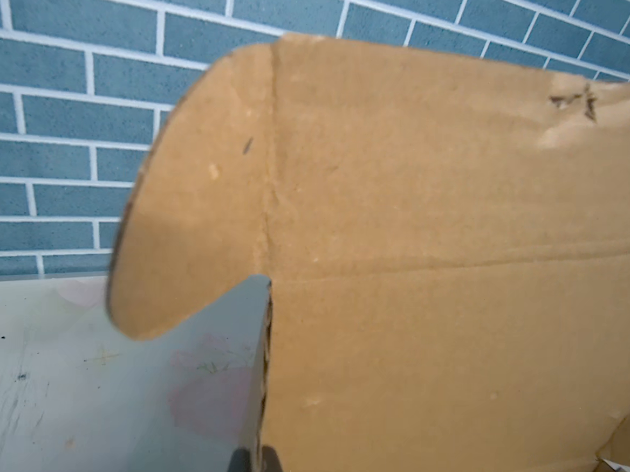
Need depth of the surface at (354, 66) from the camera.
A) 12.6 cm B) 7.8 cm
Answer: B)
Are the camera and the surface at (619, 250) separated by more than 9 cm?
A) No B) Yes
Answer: B)
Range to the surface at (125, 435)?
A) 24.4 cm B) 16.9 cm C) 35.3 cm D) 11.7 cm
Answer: A)
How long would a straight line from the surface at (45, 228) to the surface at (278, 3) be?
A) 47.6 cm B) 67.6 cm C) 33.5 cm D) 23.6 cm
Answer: C)
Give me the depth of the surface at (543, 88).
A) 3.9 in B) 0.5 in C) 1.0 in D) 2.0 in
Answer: A)
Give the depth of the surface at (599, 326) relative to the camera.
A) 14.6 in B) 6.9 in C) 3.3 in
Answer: B)
